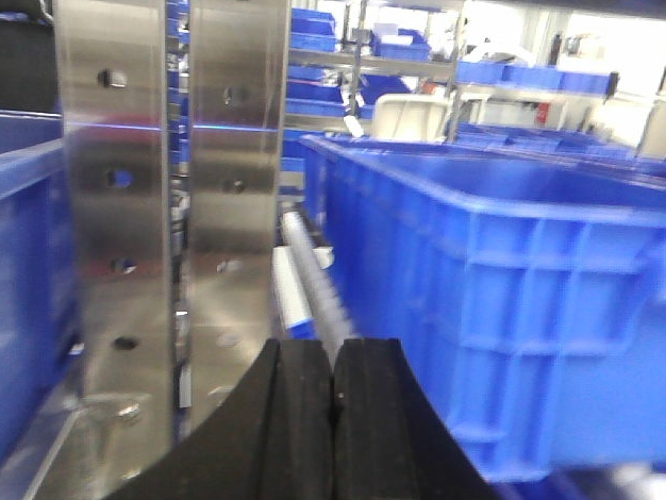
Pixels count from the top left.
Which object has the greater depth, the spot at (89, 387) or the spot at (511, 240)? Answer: The spot at (89, 387).
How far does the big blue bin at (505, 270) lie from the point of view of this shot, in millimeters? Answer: Approx. 278mm.
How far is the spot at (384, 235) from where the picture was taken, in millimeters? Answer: Approx. 405mm.
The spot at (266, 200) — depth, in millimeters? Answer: Approx. 275mm.
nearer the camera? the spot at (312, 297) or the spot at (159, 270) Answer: The spot at (159, 270).
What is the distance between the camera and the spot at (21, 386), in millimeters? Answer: Approx. 317mm.
